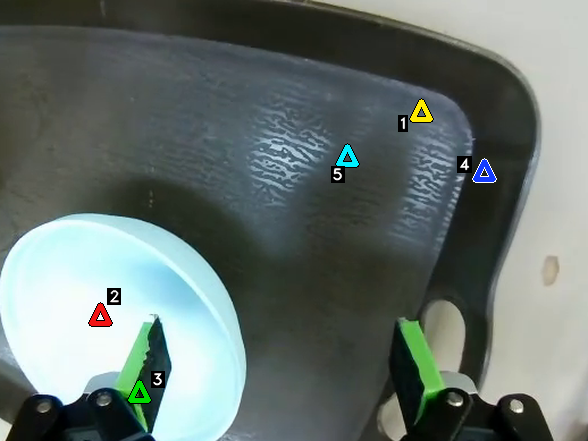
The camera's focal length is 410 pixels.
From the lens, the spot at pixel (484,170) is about 6.1 in away.
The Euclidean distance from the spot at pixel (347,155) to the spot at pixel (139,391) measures 4.7 in.
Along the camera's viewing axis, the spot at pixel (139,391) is 4.5 in out.
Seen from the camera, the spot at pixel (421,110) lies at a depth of 6.3 in.
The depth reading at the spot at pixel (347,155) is 6.6 in.
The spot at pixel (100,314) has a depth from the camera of 7.0 in.
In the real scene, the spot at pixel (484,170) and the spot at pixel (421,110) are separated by 1.4 in, point to point.
